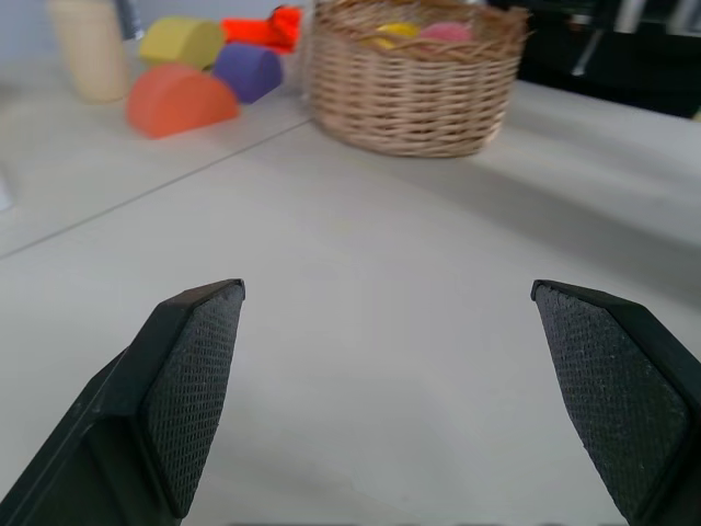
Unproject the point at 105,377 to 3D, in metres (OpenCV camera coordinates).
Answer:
(-0.036, 0.017, 0.064)

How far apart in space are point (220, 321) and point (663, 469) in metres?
0.078

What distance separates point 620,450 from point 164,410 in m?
0.073

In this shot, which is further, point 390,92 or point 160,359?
point 390,92

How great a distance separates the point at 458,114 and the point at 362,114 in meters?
0.082

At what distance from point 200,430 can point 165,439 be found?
0.012m

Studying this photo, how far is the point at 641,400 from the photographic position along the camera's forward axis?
66mm

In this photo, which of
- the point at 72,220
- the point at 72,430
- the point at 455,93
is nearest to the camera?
the point at 72,430

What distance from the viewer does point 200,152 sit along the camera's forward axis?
0.373 m

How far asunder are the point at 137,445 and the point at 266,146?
0.363 metres

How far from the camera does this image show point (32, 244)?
0.261 metres

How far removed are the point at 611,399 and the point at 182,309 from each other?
76 mm

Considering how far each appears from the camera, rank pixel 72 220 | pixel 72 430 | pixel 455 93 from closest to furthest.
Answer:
pixel 72 430 → pixel 72 220 → pixel 455 93

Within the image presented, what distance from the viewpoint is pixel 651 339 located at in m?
0.069

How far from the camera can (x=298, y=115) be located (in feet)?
1.528

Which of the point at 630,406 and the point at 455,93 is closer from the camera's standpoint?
the point at 630,406

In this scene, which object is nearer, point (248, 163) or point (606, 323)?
point (606, 323)

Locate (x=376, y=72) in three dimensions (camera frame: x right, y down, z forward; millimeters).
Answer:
(21, -157, 354)

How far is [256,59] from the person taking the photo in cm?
46.9

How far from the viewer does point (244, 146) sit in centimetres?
39.0

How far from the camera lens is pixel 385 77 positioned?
13.90 inches

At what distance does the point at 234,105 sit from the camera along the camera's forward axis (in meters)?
0.435

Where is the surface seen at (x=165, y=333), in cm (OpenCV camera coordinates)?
(-3.0, 1.1, 6.9)
